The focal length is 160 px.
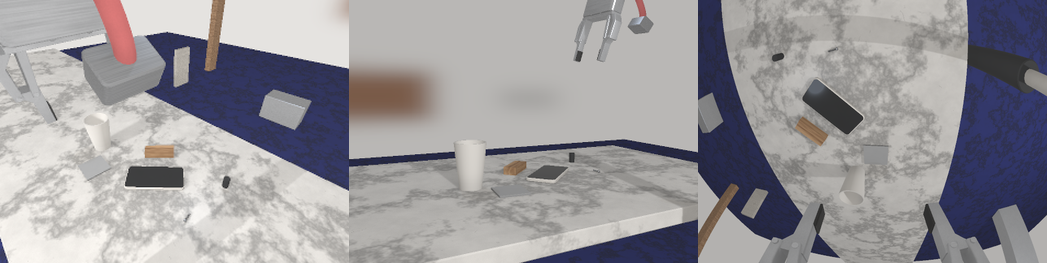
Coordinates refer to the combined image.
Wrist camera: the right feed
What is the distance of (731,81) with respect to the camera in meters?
1.110

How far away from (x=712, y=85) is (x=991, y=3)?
2.610 m

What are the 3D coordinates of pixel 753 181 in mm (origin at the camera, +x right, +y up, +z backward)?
(-1759, -737, -1904)

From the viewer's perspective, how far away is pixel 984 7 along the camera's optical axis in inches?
26.94

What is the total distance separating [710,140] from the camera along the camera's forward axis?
62.99 inches

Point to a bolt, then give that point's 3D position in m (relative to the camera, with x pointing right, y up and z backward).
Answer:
(832, 50), at (-0.080, 0.165, -0.300)

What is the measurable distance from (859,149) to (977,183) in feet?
5.555

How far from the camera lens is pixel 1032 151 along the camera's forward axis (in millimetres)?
1225

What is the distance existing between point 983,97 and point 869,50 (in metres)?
1.116

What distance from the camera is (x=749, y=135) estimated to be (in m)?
1.434

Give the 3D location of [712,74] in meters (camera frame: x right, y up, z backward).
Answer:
(-1.687, 0.595, -1.067)

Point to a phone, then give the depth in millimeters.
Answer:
(832, 106), 364 millimeters

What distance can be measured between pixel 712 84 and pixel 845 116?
1.888m

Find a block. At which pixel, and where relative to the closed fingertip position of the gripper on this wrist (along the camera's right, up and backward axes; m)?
[811,131], offset (-0.153, 0.064, -0.270)

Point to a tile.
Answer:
[876,154]

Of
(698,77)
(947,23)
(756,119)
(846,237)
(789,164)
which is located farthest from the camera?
(698,77)

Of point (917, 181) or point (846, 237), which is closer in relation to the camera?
point (917, 181)

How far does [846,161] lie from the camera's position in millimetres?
461

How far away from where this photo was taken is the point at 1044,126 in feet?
3.442

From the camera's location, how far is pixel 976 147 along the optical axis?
126.6cm

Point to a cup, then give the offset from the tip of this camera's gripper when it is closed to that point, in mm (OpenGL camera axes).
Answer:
(853, 185), offset (-48, -70, -273)

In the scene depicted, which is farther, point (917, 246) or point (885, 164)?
point (917, 246)

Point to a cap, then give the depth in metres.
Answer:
[778,57], 0.290 metres
